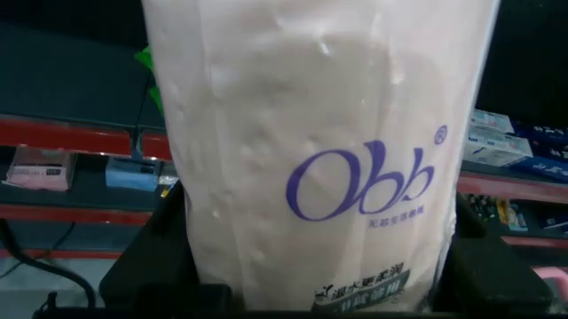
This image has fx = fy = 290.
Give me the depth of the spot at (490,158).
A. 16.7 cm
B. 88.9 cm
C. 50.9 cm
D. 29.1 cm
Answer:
C
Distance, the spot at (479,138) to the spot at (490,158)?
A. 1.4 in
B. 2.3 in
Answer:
B
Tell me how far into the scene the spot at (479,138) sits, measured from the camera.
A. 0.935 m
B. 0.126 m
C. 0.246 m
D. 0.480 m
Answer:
D
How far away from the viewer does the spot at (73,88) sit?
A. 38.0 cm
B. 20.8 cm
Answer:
A
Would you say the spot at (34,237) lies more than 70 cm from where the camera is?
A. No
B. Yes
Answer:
B
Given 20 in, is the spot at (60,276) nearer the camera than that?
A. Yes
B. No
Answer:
B
